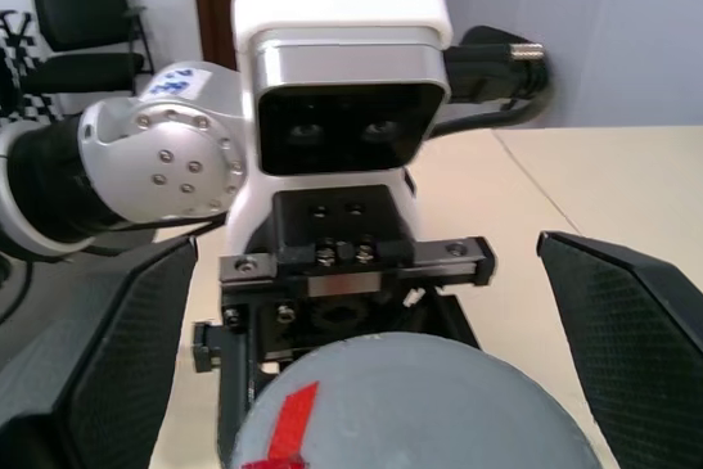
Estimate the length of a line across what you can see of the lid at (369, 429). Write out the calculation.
Real span ≈ 5.0 cm
Edges: (242, 429), (578, 429)
Apparent span = 578 − 242 = 336 px
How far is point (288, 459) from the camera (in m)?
0.065
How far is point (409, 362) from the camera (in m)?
0.078
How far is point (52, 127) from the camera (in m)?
0.229
